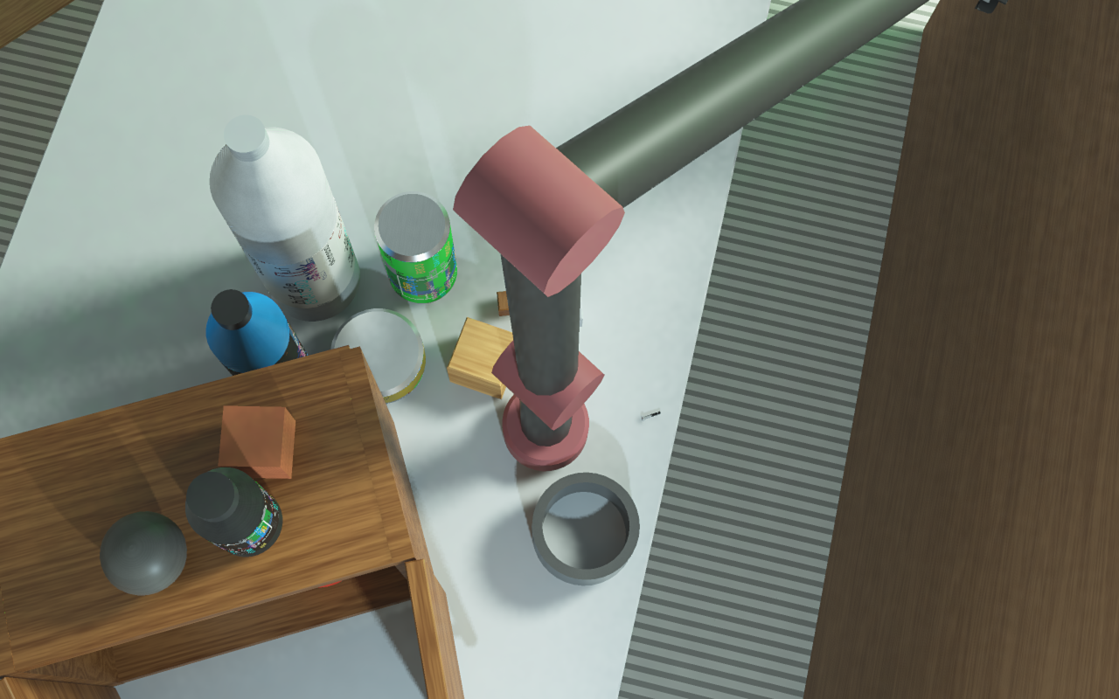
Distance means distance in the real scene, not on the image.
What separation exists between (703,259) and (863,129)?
893 millimetres

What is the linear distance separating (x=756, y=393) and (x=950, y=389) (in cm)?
52.9

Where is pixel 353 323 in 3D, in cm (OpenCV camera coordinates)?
(-18.9, -2.4, 118.1)

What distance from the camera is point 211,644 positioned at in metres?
1.117

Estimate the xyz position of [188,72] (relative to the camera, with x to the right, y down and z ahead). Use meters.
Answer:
(-0.371, -0.277, 1.288)

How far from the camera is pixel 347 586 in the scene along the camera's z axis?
1133 millimetres

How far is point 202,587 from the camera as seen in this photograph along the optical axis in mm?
901

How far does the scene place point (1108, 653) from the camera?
0.843m

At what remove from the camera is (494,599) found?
1.148 metres

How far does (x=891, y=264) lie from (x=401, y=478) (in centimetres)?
107.0

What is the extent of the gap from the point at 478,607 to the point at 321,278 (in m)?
0.323

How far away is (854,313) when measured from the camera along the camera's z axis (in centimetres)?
194.1

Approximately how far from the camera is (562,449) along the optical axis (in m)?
1.152

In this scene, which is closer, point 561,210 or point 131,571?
point 561,210

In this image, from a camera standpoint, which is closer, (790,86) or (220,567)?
(790,86)

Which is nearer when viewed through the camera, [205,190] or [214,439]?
[214,439]

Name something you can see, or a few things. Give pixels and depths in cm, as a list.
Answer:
- cube [478,357]: 115.8 cm

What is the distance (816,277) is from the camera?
1956mm
